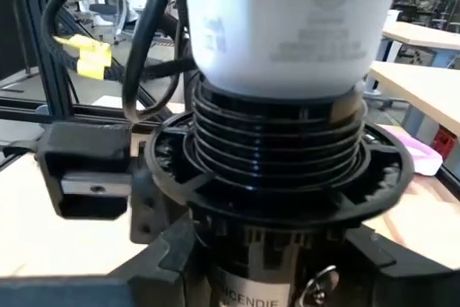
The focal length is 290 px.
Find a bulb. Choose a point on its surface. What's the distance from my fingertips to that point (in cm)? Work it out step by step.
Where the fingertips would meet: pixel (259, 211), depth ≈ 10.9 cm
Bulb: pixel (281, 48), depth ≈ 5.6 cm
Ahead = object depth − fingertip depth = 5.6 − 10.9 = -5.3 cm
Right of the fingertips ≈ -0.1 cm
Down from the fingertips ≈ -4.0 cm
Straight-line distance = √(ahead² + right² + down²) = √((-5.3)² + (-0.1)² + (-4.0)²) = 6.6 cm
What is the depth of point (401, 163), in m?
0.07
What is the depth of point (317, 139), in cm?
6.1
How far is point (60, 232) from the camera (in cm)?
33.9
